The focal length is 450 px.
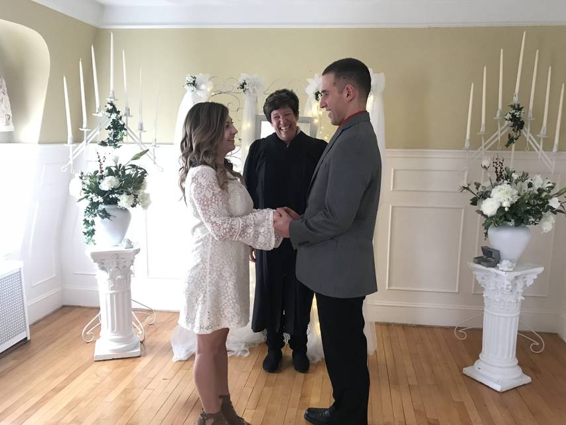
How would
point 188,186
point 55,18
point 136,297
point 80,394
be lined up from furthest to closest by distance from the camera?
point 136,297 → point 55,18 → point 80,394 → point 188,186

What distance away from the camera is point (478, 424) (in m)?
2.43

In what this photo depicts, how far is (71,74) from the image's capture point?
3623 mm

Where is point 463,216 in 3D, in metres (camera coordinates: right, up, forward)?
(1.43, -0.03, 3.58)

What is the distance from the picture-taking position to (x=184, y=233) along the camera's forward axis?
3679 millimetres

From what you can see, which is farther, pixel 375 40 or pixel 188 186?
pixel 375 40

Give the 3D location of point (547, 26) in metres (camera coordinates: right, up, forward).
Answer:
(1.95, 1.37, 3.32)

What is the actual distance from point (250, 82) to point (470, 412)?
2.49 meters

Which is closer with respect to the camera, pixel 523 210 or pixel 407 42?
pixel 523 210

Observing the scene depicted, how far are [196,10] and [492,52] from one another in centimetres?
231

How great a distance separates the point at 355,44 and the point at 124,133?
6.08ft

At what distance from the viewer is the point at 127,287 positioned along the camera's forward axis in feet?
10.4

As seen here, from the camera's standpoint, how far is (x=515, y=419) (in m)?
2.48

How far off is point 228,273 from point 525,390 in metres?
2.05

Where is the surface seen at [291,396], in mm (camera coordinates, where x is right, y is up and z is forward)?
(51, -1088, 2687)

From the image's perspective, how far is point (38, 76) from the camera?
11.2ft

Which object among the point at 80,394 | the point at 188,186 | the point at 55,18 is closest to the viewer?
the point at 188,186

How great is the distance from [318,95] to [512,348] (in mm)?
2067

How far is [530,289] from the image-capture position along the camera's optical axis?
141 inches

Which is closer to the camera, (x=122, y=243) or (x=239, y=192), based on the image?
(x=239, y=192)

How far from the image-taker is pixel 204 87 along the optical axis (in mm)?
3218

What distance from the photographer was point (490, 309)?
2.89 meters

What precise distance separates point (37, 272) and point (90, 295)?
19.2 inches
